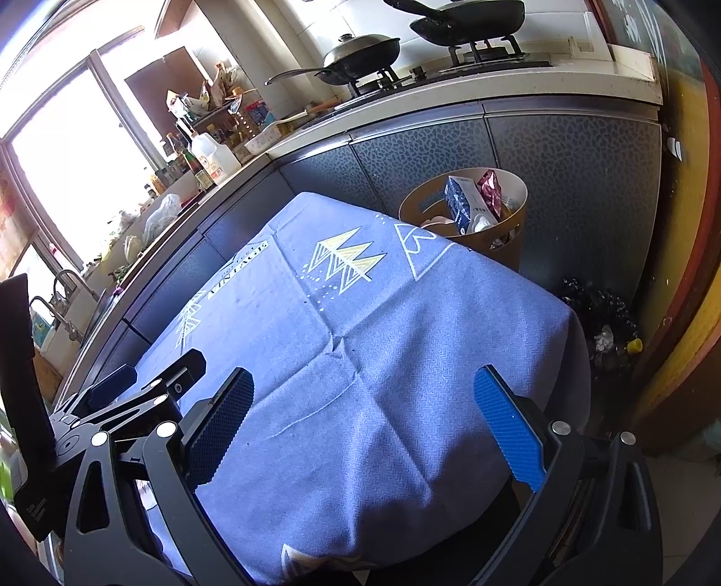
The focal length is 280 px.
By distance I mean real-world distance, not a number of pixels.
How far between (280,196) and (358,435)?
3.134 feet

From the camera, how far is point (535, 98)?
0.322 m

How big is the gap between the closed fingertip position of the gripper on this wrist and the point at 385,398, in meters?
0.095

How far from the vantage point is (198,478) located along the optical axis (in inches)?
2.36

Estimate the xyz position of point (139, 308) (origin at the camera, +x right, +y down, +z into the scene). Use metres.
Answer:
(-0.693, 0.042, 0.655)

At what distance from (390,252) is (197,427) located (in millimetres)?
281

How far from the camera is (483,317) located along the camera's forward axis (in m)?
0.217

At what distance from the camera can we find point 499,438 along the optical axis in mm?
86

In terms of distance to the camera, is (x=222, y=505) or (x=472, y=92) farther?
(x=472, y=92)

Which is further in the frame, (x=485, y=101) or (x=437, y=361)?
(x=485, y=101)

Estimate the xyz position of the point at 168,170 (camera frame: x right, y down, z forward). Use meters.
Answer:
(-0.986, -0.632, 1.046)

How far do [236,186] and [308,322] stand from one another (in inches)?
29.76

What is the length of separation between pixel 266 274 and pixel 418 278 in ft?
0.892

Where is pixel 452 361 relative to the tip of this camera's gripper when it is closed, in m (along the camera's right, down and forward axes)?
(0.070, 0.016, 0.078)

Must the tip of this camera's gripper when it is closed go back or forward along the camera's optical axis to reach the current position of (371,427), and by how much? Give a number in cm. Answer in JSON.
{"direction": "forward", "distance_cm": 7.0}

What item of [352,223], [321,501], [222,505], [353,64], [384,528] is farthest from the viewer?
[353,64]

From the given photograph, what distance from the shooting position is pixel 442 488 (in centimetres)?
15.3

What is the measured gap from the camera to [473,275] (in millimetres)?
244

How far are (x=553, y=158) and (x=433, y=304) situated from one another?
1.396 feet

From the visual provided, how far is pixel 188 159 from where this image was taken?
95.3 centimetres

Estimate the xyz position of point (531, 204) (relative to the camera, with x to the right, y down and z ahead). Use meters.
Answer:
(0.366, -0.197, 0.501)

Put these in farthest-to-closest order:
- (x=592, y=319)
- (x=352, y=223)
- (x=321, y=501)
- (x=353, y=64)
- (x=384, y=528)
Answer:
(x=353, y=64), (x=592, y=319), (x=352, y=223), (x=321, y=501), (x=384, y=528)

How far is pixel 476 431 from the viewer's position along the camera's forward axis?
0.542ft

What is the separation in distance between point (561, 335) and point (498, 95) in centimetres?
43.0

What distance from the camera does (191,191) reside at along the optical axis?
111.9 centimetres

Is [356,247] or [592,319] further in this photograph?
[592,319]

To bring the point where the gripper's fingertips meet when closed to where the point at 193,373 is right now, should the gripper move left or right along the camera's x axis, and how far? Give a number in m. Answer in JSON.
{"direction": "left", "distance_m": 0.104}
